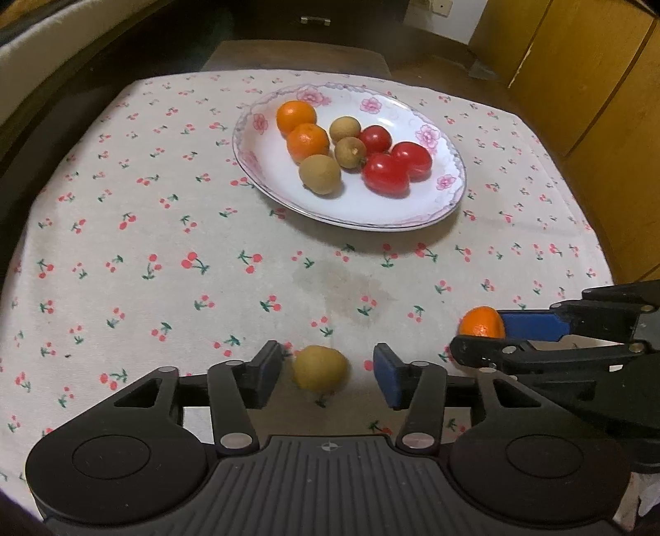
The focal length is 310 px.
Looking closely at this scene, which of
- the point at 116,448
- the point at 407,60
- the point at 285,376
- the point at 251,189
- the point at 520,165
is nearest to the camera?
the point at 116,448

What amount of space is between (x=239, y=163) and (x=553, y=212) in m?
0.33

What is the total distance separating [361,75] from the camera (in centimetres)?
36.6

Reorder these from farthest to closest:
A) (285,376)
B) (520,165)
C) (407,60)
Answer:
(407,60), (520,165), (285,376)

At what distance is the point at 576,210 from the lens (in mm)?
290

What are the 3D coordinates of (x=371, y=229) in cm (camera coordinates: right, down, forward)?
(2.5, -2.9, 17.7)

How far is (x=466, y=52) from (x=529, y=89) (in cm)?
53.3

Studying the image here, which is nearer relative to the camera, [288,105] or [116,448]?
[116,448]

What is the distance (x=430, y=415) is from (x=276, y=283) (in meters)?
0.14

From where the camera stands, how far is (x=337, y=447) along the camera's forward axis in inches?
2.37

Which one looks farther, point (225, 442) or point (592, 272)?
point (592, 272)

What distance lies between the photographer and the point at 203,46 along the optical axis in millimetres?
571

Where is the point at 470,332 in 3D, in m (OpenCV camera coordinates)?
(0.084, 0.032, 0.169)

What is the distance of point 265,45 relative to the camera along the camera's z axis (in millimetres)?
387

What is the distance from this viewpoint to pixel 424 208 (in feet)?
0.72

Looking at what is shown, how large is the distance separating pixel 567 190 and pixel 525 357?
335 millimetres

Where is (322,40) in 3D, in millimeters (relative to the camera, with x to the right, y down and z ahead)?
(-21, -778, 784)

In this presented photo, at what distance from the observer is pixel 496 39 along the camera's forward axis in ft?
2.71

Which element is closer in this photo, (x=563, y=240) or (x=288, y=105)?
(x=288, y=105)

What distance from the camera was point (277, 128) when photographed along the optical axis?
243 mm

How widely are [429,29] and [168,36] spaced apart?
1.19 metres

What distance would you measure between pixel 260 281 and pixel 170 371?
103mm

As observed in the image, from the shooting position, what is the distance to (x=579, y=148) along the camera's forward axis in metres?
0.59
